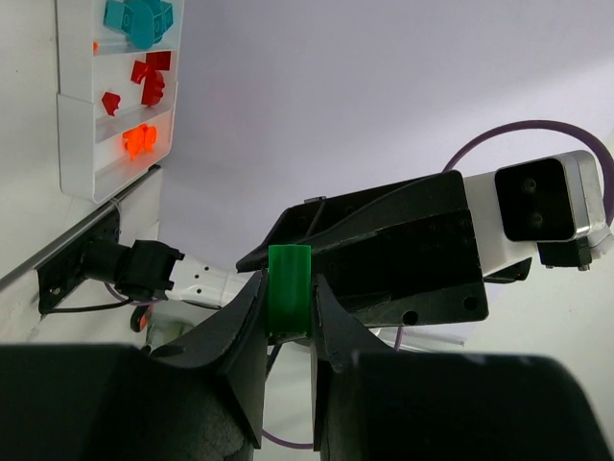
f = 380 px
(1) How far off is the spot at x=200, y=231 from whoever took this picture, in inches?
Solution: It's about 34.5 in away.
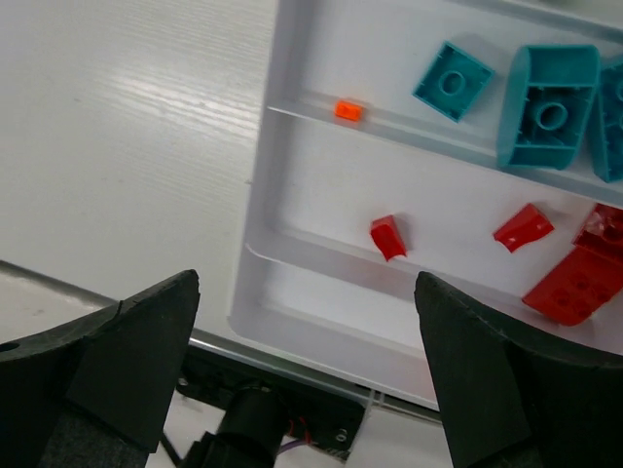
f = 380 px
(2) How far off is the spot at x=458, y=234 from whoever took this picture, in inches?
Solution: It's about 10.6 in away.
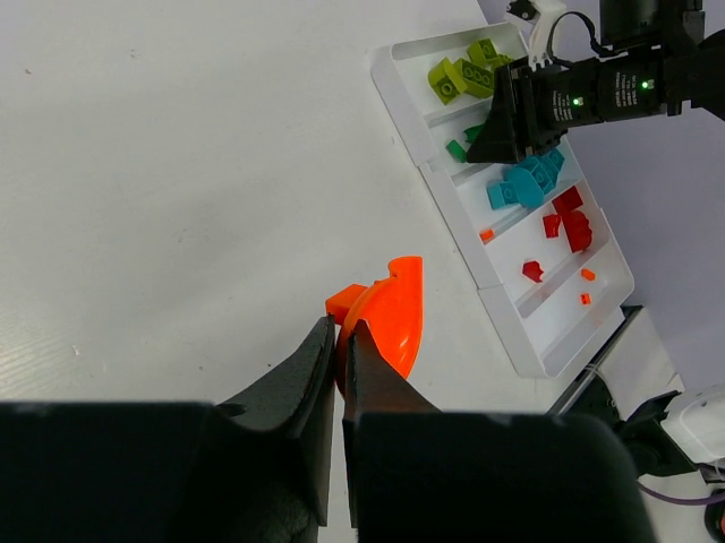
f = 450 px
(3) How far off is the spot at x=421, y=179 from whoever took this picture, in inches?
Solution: It's about 21.1 in away.
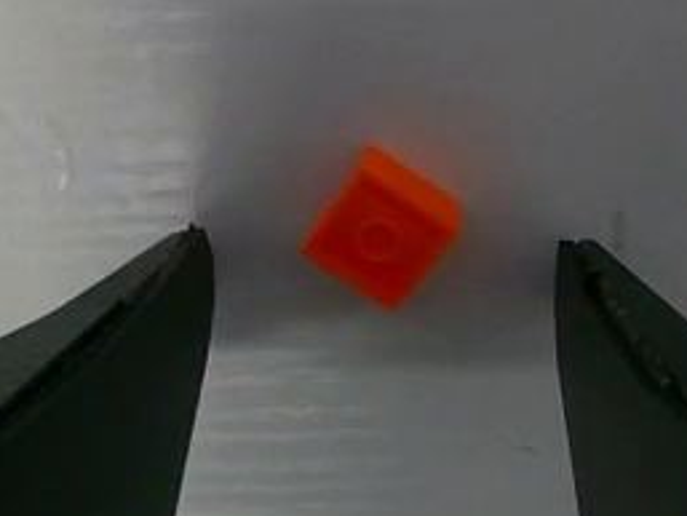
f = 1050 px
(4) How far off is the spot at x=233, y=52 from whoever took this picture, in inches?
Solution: It's about 5.6 in away.
